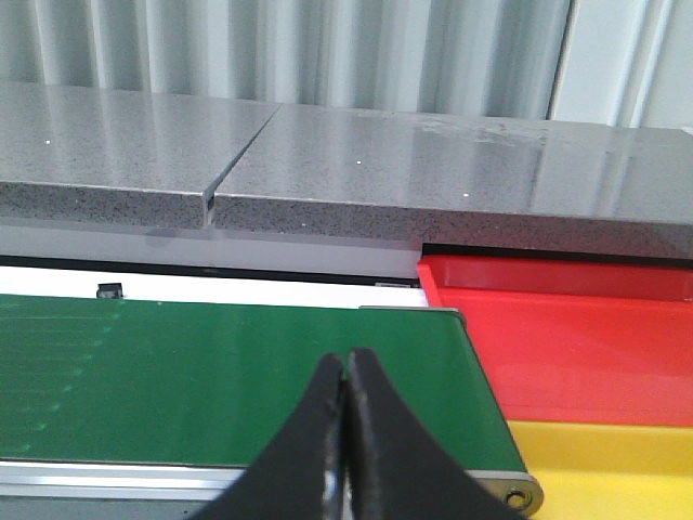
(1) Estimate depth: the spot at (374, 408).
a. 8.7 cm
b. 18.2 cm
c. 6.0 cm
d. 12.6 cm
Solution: a. 8.7 cm
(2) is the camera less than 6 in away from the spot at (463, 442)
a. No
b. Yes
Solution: a. No
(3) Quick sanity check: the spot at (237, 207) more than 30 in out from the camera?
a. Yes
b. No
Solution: b. No
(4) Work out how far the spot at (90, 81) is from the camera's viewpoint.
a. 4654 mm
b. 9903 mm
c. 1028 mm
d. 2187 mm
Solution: c. 1028 mm
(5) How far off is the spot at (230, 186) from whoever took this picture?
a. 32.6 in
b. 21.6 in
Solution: b. 21.6 in
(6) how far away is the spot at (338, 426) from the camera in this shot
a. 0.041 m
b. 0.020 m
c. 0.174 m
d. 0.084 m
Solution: d. 0.084 m
